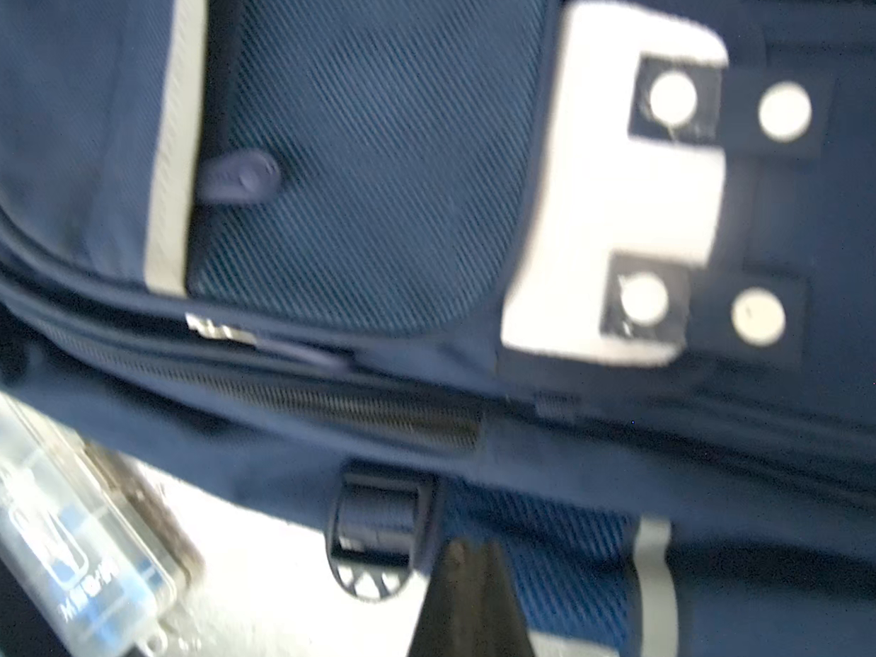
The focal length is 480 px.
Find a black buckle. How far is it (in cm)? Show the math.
Pixel: (383, 505)
Endpoints: (330, 523), (424, 544)
Apparent size = √((424 - 330)² + (544 - 523)²) = 96 px
Physical size ≈ 3.3 cm
Depth = focal length × physical size / apparent size = 480 × 3.3 / 96 = 16.5 cm
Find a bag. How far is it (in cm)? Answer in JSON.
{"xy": [610, 215], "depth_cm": 14.9}
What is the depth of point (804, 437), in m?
0.150
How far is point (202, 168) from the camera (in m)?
0.136
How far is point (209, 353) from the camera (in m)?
0.146
